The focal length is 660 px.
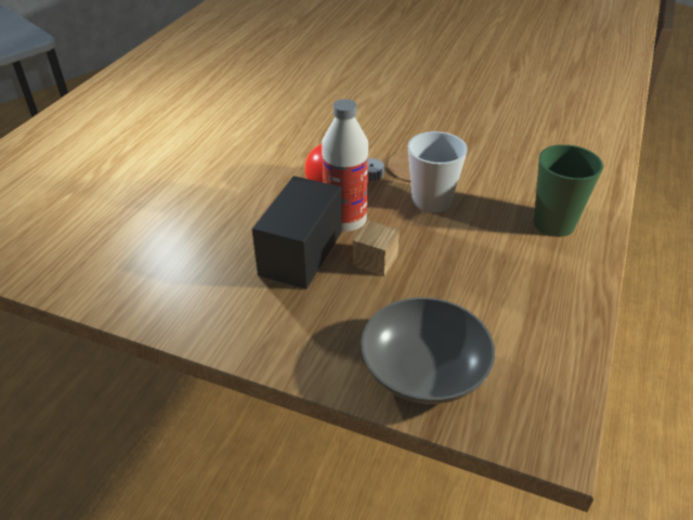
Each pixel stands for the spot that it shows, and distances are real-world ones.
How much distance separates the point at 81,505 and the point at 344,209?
3.178 ft

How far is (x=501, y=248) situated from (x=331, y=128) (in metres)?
0.288

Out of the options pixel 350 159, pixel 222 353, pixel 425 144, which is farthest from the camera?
pixel 425 144

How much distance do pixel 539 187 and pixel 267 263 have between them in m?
0.384

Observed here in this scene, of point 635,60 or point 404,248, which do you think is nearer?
point 404,248

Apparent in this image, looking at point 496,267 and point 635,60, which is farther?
point 635,60

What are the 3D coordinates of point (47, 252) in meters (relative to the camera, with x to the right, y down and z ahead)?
(-0.414, -0.010, 0.913)

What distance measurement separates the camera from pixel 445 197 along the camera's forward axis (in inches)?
37.74

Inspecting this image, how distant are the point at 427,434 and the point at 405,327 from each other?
142 millimetres

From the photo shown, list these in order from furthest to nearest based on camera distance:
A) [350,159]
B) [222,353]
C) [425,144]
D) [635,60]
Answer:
1. [635,60]
2. [425,144]
3. [350,159]
4. [222,353]

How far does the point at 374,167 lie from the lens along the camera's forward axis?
1.038 metres

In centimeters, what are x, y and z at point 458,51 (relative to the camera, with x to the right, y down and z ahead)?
(23.5, -43.6, 138.3)

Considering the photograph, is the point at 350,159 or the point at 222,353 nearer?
the point at 222,353

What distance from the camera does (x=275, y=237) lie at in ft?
2.682

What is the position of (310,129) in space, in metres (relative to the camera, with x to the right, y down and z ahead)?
(-0.063, -0.228, 1.153)

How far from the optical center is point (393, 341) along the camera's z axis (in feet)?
2.567

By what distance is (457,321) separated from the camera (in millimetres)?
786

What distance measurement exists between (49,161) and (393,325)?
2.165ft

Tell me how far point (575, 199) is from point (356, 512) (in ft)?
2.833

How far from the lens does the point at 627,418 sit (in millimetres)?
1586

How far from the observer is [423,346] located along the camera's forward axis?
0.782 metres

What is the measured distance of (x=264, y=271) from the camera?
34.10 inches

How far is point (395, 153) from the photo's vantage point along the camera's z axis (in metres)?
1.089
